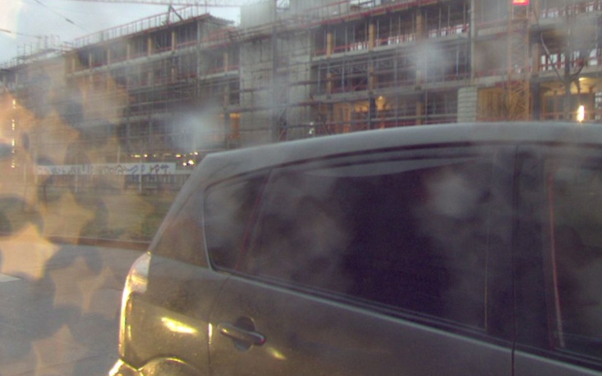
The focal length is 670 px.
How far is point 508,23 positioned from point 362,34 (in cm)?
2276

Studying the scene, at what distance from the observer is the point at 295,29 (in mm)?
64832

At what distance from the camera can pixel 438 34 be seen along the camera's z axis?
179 ft

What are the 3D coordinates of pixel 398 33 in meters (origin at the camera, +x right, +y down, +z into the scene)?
(8.60, -13.11, 57.47)

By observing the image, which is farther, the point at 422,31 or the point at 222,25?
the point at 222,25

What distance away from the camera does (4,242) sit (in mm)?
14511

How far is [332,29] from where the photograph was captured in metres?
63.1

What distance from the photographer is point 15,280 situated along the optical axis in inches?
367

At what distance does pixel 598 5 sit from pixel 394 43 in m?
55.4

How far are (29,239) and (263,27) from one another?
59.2 metres

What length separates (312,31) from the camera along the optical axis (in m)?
65.1

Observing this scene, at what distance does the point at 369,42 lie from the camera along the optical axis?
59.9m

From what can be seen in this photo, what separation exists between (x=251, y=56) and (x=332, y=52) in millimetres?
12096

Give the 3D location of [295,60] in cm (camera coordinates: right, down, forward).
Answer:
(-30, -1241, 6712)

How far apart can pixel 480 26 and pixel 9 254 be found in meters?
45.9

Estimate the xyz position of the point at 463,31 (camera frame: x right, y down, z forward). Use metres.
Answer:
(13.23, -12.26, 52.66)

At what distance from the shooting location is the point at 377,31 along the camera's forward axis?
59460mm

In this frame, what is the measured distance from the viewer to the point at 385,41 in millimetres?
58538

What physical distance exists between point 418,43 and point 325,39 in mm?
13749
